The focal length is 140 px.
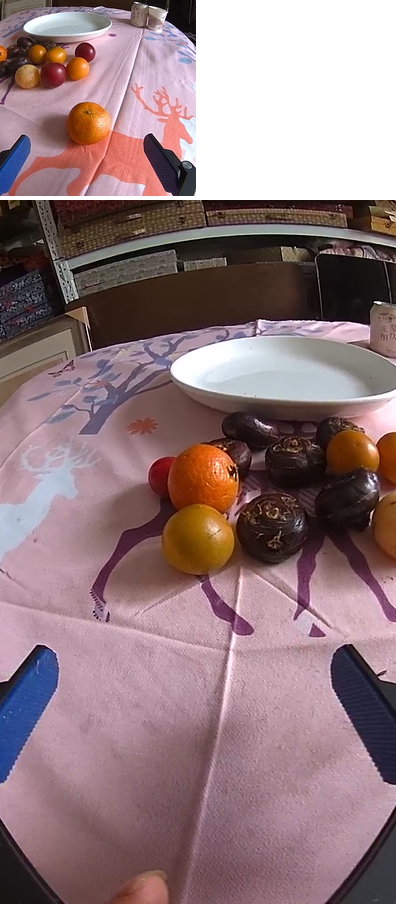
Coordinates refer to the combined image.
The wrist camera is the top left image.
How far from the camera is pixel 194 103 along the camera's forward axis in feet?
0.659

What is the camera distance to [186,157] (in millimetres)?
139

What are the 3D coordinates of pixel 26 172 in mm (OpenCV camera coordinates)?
(-72, 77, 117)

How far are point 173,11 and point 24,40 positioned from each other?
1.203 metres

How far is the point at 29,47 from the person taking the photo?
0.265 m

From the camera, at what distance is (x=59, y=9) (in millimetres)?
593

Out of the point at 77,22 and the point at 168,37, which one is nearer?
the point at 168,37

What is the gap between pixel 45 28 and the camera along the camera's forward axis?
0.387 m

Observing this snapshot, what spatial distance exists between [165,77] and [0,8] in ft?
5.898

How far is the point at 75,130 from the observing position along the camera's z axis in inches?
5.21

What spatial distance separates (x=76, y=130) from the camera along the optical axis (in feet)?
0.431

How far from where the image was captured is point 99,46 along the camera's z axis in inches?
12.58

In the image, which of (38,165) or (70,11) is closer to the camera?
(38,165)

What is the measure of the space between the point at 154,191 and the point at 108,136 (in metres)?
0.084

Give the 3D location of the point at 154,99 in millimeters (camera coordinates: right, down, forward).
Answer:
(86, 3, 205)

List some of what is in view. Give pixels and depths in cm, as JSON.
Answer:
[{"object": "lone orange", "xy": [88, 126], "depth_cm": 12.9}, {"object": "can", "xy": [139, 14], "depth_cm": 42.1}, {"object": "tabletop", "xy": [132, 68], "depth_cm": 26.0}, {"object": "paper cup", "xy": [157, 18], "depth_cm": 39.8}, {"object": "empty white plate", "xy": [67, 27], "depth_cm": 39.8}]

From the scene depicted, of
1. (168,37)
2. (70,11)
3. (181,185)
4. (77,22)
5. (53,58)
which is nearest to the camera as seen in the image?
(181,185)

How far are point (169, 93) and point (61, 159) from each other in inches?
7.54
